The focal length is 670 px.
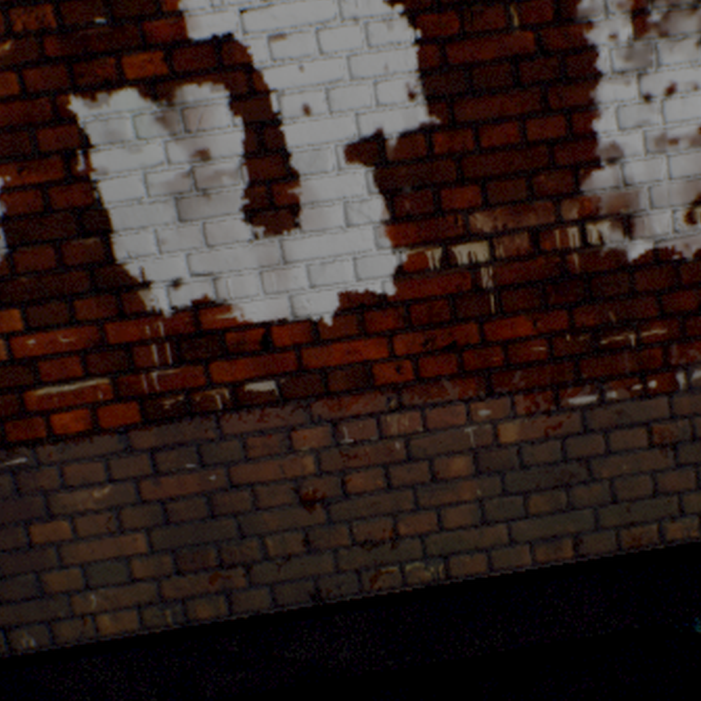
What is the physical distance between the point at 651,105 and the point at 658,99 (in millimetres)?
29

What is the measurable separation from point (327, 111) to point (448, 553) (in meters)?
1.58

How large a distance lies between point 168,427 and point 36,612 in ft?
2.68

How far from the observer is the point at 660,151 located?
2172 millimetres

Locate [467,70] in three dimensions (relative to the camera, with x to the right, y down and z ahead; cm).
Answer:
(40, -92, 219)

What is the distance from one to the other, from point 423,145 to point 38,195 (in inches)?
49.8

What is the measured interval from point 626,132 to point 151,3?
159cm

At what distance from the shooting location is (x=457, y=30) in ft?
7.15

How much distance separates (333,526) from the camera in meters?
2.39

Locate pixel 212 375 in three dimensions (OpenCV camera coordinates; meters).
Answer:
(-0.46, 0.09, 2.35)

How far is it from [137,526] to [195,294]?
0.84 m

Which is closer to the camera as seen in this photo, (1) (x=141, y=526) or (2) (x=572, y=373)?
(2) (x=572, y=373)

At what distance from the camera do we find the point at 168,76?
226 centimetres

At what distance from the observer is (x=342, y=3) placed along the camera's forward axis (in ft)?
7.20

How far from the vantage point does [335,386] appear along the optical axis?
2.33m

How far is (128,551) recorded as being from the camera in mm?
2442

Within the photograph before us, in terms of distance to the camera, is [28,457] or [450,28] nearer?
[450,28]

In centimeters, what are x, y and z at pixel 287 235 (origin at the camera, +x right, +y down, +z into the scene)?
(-20, -38, 229)

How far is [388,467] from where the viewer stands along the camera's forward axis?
2351 mm

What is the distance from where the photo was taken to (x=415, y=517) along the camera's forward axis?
2.36m
